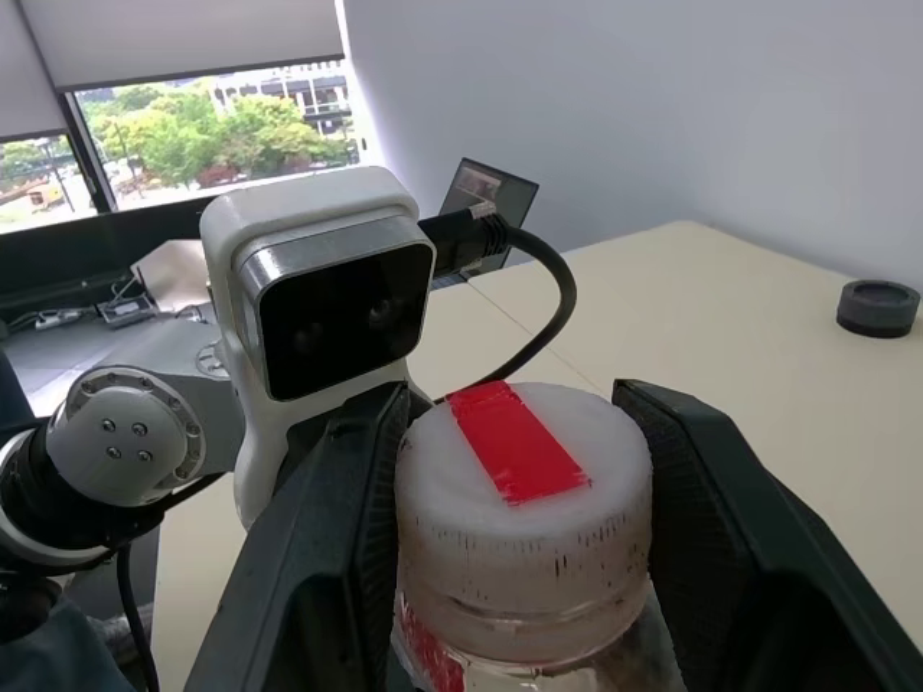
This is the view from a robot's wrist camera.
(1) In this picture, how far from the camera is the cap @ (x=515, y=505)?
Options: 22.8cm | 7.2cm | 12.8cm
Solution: 7.2cm
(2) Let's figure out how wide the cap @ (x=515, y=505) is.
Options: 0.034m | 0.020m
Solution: 0.034m
